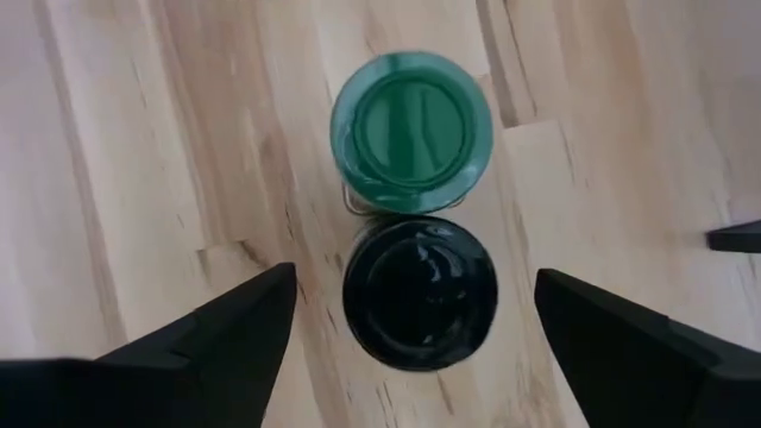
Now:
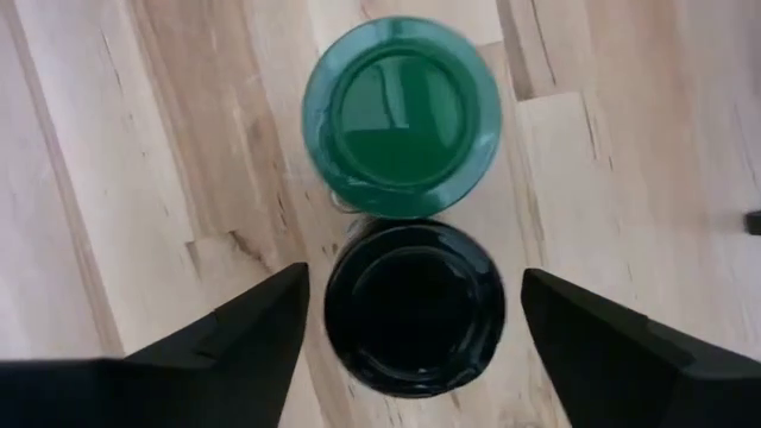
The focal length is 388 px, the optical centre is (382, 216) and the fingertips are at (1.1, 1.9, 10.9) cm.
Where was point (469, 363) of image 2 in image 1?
[464, 342]
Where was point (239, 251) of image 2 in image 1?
[248, 260]
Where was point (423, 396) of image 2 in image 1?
[424, 370]
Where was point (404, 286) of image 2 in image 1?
[412, 268]
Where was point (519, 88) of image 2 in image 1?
[504, 116]
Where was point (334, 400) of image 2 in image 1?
[333, 405]
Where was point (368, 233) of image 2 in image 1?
[376, 231]
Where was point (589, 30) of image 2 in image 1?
[564, 66]
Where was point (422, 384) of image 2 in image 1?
[424, 357]
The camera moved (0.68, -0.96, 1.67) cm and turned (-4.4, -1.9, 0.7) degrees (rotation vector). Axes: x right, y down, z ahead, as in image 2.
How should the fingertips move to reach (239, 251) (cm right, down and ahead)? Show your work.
In image 1: (248, 260)
Lens distortion: small
Corrected for the turn = (248, 260) rotated by (4.4, 1.9, -0.7) degrees = (263, 231)
Shift in x = 263 - 239 = 24 px
Pixels from centre = 263 - 382 = -119 px
Depth = (focal length * move right - pixels from centre * move ahead) / shift = (388 * 0.68 - (-119) * 1.67) / 24 = (263.84 - (-198.73)) / 24 = 462.57 / 24 = 19.3 cm
Right of the camera = (x - centre x) * depth / focal length = (239 - 382) * 19.3 / 388 = -7.1 cm
Down from the camera = (y - centre y) * depth / focal length = (251 - 216) * 19.3 / 388 = 1.7 cm
Offset = (right, down, depth) - fingertips = (-7.1, 1.7, 19.3) - (1.1, 1.9, 10.9) = (-8.2, -0.2, 8.4) cm
Between the fingers? no
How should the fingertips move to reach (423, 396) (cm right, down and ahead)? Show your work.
In image 1: (424, 370)
Lens distortion: small
Corrected for the turn = (424, 370) rotated by (4.4, 1.9, -0.7) degrees = (437, 336)
Shift in y = 336 - 396 = -60 px
Pixels from centre = 336 - 216 = 120 px
Depth = (focal length * move down - pixels from centre * move ahead) / shift = (388 * (-0.96) - 120 * 1.67) / (-60) = (-372.48 - 200.4) / (-60) = -572.88 / (-60) = 9.5 cm
Right of the camera = (x - centre x) * depth / focal length = (423 - 382) * 9.5 / 388 = 1.0 cm
Down from the camera = (y - centre y) * depth / focal length = (396 - 216) * 9.5 / 388 = 4.4 cm
Offset = (right, down, depth) - fingertips = (1.0, 4.4, 9.5) - (1.1, 1.9, 10.9) = (-0.1, 2.5, -1.4) cm
Between the fingers? no
